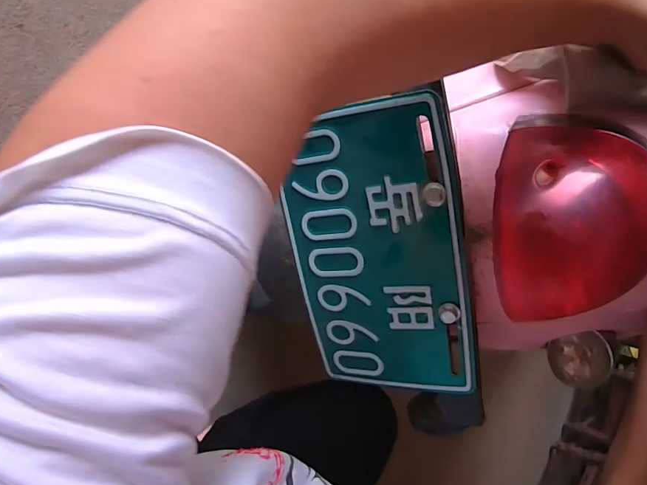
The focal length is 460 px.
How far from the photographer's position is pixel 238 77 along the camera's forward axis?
0.10m

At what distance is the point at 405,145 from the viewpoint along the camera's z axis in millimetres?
259

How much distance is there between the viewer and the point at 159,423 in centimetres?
8.6

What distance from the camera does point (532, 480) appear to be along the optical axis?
173.2 cm
